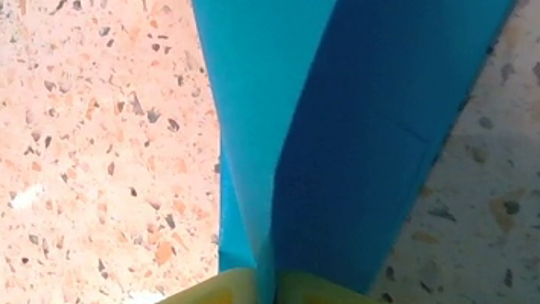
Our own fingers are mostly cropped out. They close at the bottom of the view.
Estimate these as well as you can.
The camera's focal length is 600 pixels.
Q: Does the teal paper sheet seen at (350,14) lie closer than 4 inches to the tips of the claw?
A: Yes.
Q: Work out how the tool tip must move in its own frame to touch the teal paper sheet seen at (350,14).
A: 0.4 inches to the right, 1.7 inches up, 0.4 inches forward.
